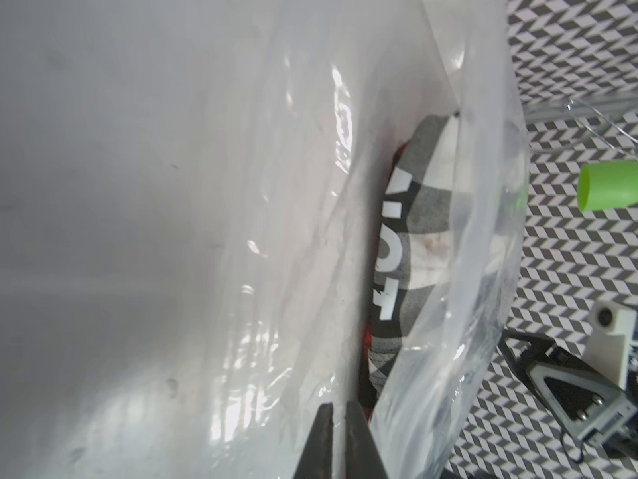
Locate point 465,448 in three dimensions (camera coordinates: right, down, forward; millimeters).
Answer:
(415, 559, 762)

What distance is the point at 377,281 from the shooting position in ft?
0.628

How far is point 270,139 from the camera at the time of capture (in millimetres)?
107

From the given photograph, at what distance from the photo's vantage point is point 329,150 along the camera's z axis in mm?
142

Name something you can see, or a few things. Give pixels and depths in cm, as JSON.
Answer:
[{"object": "shirt", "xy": [414, 231], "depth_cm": 17.9}]

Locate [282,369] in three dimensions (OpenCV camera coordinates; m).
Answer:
(-0.020, 0.066, 0.143)

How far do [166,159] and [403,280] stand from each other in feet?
0.506

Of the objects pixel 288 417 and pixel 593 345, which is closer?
pixel 288 417

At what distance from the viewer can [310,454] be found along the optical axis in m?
0.065

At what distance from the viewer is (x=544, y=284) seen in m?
0.678

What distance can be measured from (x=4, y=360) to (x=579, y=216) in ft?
2.971

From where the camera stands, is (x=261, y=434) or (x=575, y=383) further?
(x=575, y=383)

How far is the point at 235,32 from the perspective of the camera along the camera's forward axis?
91mm

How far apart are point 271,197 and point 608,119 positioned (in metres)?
0.869

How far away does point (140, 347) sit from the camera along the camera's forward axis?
0.084 m

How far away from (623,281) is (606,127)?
325 mm

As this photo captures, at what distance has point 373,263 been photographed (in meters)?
0.215
